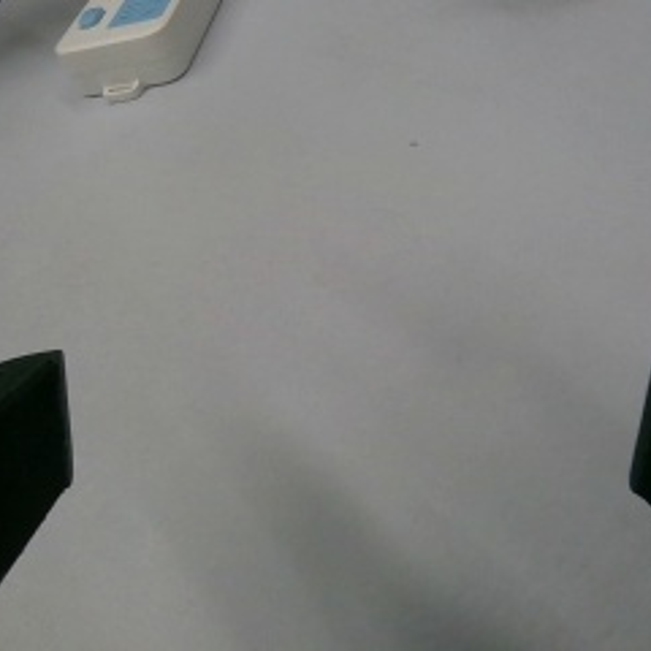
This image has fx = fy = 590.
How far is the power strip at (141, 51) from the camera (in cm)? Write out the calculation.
True size ≈ 7.6 cm
Opposite edges: (55, 51), (196, 51)
Size in the image = 196 − 55 = 141 px
Distance from the camera = focal length × true size ÷ size in the image = 590 × 7.6 ÷ 141 = 31.8 cm
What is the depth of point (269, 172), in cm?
24.6
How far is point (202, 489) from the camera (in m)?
0.17
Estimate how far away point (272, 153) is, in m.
0.25
